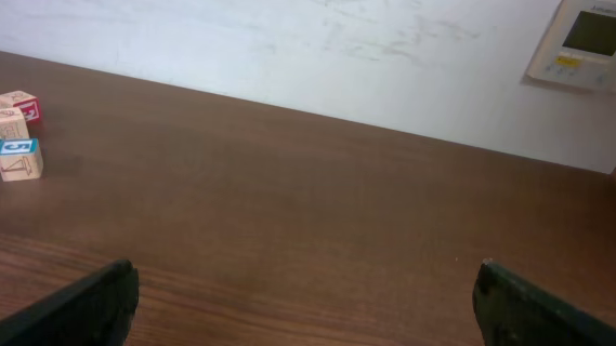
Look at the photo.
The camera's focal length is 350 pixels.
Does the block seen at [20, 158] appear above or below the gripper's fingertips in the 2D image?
above

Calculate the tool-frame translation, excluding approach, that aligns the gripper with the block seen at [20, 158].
left 27.9cm and down 7.7cm

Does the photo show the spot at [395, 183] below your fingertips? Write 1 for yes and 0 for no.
0

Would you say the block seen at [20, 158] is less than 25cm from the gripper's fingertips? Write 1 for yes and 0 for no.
0

